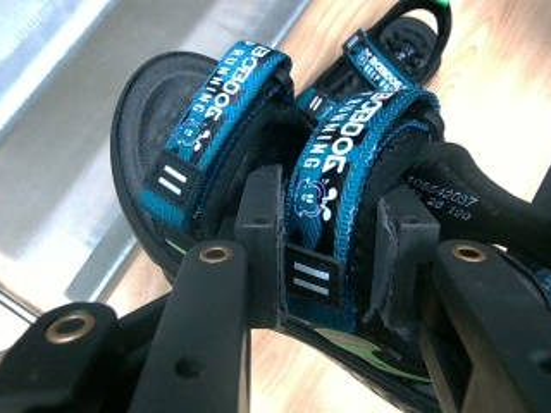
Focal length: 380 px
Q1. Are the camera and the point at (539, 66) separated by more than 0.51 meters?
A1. no

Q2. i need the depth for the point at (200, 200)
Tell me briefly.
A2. About 0.111 meters from the camera.

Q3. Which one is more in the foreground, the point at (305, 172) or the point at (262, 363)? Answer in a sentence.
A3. The point at (305, 172) is nearer the lens.

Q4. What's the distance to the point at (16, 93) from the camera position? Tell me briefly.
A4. 0.352 meters.

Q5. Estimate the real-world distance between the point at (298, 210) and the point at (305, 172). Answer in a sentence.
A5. It's about 0.010 meters.

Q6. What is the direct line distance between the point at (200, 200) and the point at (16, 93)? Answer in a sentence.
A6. It's about 0.337 meters.

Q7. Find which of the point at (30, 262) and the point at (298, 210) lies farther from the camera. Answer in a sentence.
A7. It's the point at (30, 262).

